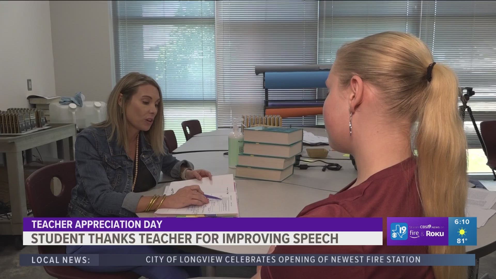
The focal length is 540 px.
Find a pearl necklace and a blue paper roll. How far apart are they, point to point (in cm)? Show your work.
Pearl necklace: pixel (136, 162), depth ≈ 245.7 cm
Blue paper roll: pixel (296, 80), depth ≈ 430.5 cm
Difference across the image ≈ 106.9 cm
Depth difference = 430.5 − 245.7 = 184.8 cm
Total distance = √(difference across the image² + depth difference²) = √(106.9² + 184.8²) = 213.5 cm
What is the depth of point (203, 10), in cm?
526.6
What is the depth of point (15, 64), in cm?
427.4
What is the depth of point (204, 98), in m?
5.446
